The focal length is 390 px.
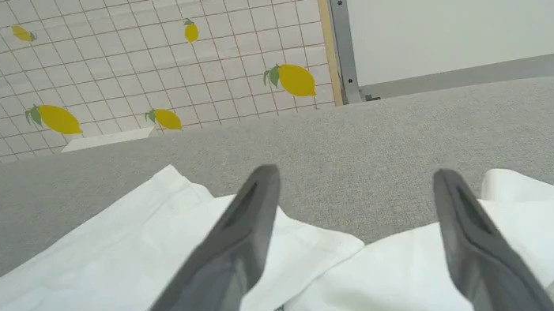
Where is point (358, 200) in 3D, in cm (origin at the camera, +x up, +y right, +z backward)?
(-3.5, 6.1, -28.7)

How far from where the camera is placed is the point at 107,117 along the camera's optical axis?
3.407 ft

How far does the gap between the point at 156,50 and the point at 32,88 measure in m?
0.32

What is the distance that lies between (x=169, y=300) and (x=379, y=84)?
3.702ft

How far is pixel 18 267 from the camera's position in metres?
0.30

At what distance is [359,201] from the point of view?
0.936 ft

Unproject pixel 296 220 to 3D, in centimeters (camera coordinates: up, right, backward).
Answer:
(-4.7, 1.5, -28.5)

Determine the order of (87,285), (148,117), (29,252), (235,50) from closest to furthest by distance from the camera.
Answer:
(87,285) < (29,252) < (235,50) < (148,117)

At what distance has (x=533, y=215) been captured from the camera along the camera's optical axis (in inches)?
8.18

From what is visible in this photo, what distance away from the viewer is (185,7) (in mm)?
874

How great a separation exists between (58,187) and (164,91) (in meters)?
0.61

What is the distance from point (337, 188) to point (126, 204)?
157mm

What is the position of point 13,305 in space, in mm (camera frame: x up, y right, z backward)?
(-86, -150, -247)

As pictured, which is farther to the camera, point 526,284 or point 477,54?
point 477,54

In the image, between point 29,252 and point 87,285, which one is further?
point 29,252

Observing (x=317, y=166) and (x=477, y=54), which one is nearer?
(x=317, y=166)

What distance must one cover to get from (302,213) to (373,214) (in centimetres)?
5.3

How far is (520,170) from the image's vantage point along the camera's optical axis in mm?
275

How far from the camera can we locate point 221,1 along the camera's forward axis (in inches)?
33.91

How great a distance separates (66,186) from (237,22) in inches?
23.11

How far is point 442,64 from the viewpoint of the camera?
1.07 meters

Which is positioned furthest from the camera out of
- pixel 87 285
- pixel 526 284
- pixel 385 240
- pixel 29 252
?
pixel 29 252

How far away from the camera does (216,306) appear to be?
73 mm
